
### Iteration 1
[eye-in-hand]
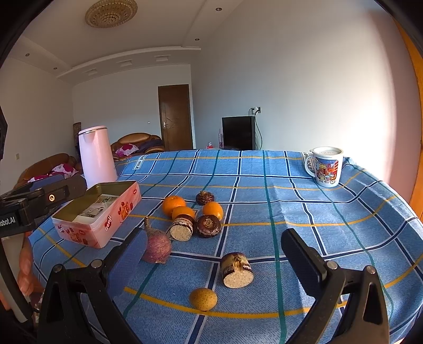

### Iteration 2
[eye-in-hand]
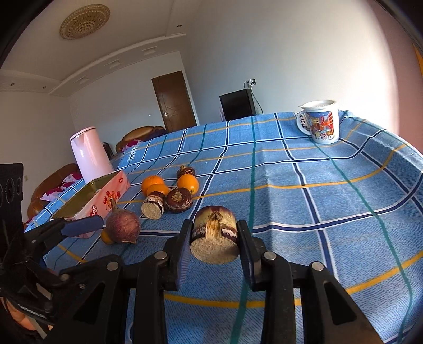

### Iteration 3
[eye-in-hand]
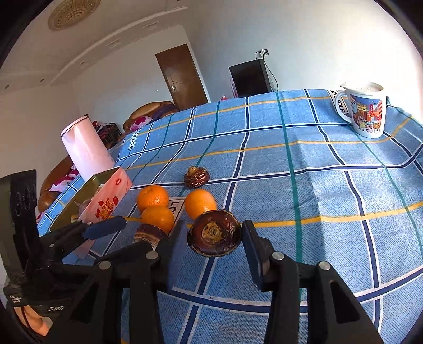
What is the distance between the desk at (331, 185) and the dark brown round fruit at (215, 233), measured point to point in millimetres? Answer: 143 mm
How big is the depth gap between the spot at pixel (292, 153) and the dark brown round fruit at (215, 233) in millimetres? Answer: 109 mm
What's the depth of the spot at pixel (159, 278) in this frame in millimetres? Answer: 64 mm
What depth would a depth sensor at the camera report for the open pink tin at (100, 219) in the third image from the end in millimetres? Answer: 215 mm
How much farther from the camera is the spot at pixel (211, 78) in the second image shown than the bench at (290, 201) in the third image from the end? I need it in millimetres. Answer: 2200 mm
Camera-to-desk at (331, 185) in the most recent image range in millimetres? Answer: 151 mm
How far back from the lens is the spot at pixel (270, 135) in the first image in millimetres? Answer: 1624 mm
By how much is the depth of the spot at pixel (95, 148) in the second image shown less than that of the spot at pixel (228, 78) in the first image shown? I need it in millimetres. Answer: 1675 mm
